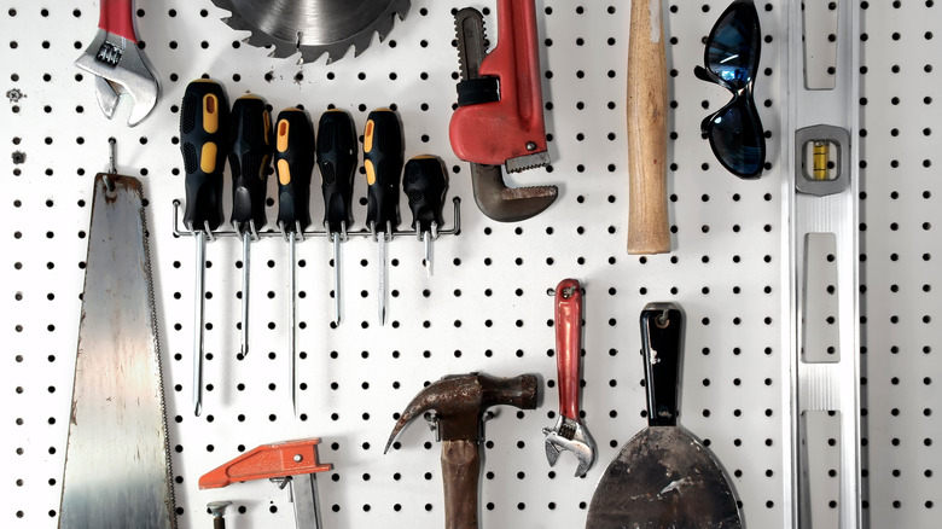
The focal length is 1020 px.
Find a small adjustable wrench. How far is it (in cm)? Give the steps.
Location: (568, 381)
Opposite edges: (568, 279), (577, 475)
Apparent size = sqrt((577 - 568)^2 + (475 - 279)^2) = 196 px
Physical size: about 15.9 cm
Distance from the camera = focal length * physical size / apparent size = 1020 * 15.9 / 196 = 82.7 cm
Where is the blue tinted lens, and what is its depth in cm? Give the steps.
Location: (738, 139)
Opposite edges: (731, 104), (748, 176)
Apparent size = sqrt((748 - 731)^2 + (176 - 104)^2) = 74 px
Physical size: about 5.9 cm
Distance from the camera = focal length * physical size / apparent size = 1020 * 5.9 / 74 = 81.3 cm
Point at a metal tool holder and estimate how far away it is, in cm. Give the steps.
Location: (318, 233)
Opposite edges: (173, 231), (460, 226)
Apparent size = sqrt((460 - 173)^2 + (231 - 226)^2) = 287 px
Physical size: about 23.5 cm
Distance from the camera = focal length * physical size / apparent size = 1020 * 23.5 / 287 = 83.5 cm
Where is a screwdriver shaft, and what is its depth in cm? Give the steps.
Location: (198, 319)
Opposite edges: (198, 416), (201, 230)
Apparent size = sqrt((201 - 198)^2 + (416 - 230)^2) = 186 px
Physical size: about 14.9 cm
Distance from the camera = focal length * physical size / apparent size = 1020 * 14.9 / 186 = 81.7 cm
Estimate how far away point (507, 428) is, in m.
0.848
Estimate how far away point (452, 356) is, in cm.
84.8
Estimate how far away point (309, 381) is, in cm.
84.5
